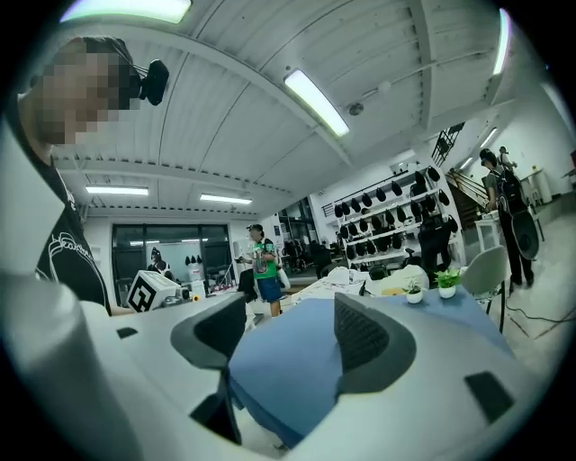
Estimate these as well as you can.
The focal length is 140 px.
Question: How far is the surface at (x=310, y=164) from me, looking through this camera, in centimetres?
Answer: It's 277.5 cm away.

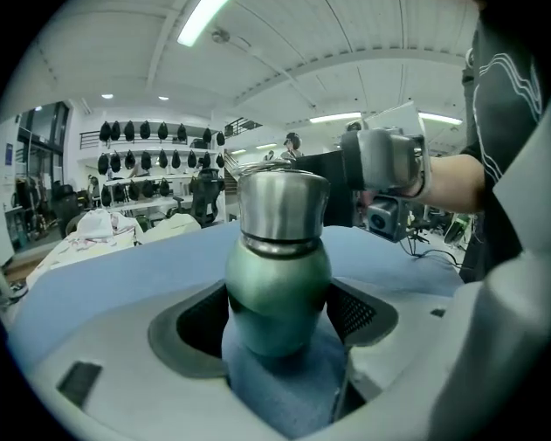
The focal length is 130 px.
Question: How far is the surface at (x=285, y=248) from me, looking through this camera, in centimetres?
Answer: It's 7.3 cm away.

